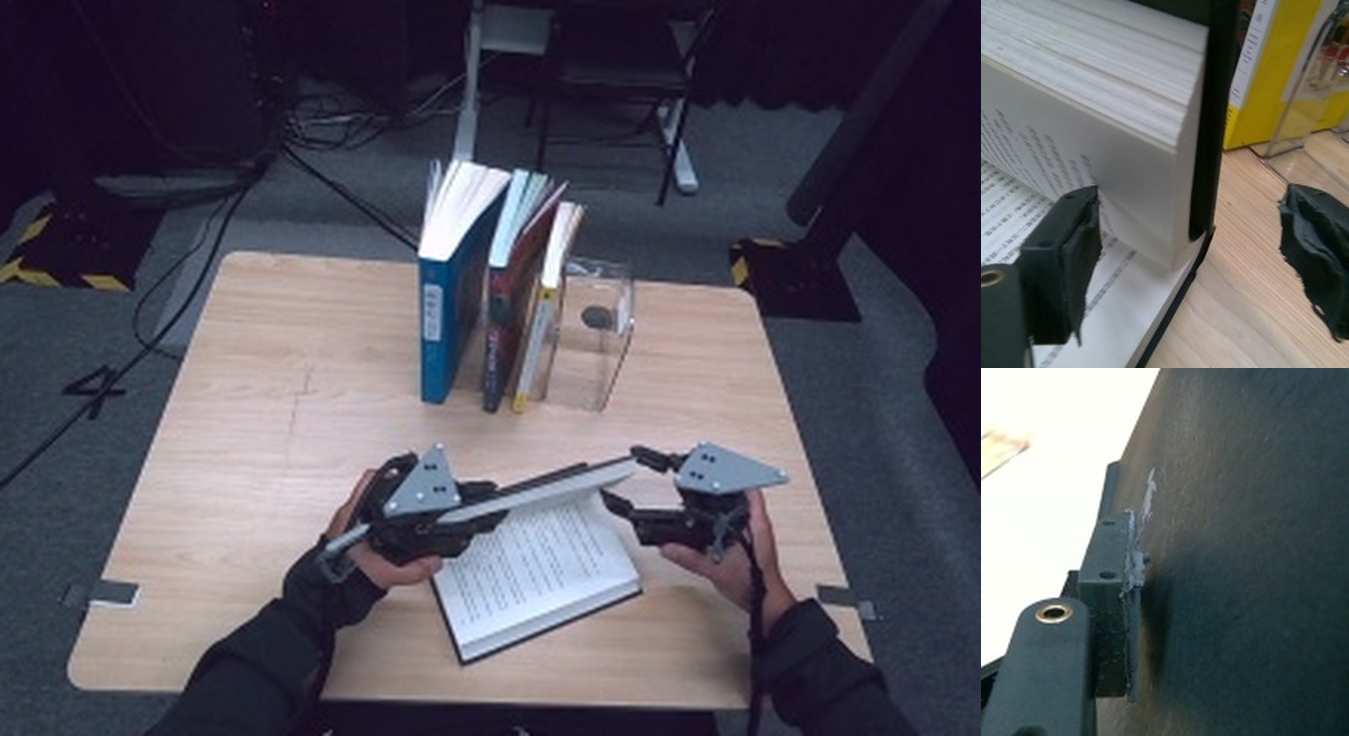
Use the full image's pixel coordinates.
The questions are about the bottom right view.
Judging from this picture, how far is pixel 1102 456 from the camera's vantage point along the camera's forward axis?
31.5 cm

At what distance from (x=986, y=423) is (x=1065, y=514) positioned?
149 mm

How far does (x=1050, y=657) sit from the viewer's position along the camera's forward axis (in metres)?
0.066

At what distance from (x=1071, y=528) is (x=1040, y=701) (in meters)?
0.213

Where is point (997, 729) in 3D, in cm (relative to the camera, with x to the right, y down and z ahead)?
(-2.1, 2.2, 5.1)

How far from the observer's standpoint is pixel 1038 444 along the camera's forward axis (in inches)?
13.00

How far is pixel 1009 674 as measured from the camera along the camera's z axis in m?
0.060

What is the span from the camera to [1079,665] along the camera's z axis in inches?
2.56

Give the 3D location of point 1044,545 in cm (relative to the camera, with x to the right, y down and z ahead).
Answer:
(-7.2, -0.3, 25.2)

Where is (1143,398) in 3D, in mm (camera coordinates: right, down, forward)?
(-19, -135, 372)

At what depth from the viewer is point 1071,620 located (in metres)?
0.075

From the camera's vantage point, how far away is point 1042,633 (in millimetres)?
71

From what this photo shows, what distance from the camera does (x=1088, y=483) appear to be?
0.960ft

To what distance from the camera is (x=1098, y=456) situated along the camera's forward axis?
316 mm

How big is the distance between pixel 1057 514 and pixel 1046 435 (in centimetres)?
10.1
